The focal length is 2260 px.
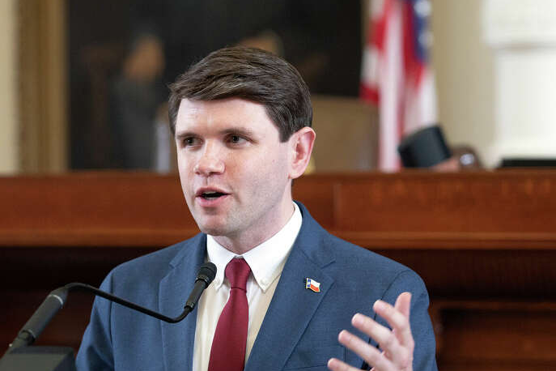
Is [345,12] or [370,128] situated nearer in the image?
[370,128]

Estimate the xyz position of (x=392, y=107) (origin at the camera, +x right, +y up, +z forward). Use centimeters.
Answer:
(64, 44, 1276)

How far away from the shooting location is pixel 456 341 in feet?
20.8

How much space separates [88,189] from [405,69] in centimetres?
624

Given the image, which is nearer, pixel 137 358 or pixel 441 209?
pixel 137 358

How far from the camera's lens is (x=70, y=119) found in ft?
51.3

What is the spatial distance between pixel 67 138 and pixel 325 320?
38.2 ft

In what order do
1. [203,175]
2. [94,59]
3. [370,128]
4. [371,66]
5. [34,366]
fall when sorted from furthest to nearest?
[94,59] > [371,66] > [370,128] > [203,175] > [34,366]

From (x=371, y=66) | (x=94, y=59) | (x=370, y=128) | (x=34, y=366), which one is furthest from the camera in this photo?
(x=94, y=59)

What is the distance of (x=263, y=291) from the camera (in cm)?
424

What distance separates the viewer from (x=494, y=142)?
13911 mm

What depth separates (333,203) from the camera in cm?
641

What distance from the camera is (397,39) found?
1286 cm

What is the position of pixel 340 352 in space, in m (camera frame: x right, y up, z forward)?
(0.11, -0.30, 4.06)

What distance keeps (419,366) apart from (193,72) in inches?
26.3

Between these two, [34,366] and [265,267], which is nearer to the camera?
[34,366]

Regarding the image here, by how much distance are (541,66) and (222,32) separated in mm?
3795

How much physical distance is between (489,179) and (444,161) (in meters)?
0.88

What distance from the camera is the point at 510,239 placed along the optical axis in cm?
607

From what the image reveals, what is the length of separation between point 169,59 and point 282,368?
11.3 m

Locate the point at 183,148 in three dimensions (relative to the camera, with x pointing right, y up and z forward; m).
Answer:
(-0.17, 0.07, 4.08)

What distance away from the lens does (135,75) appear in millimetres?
15408

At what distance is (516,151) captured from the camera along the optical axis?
11.4 metres
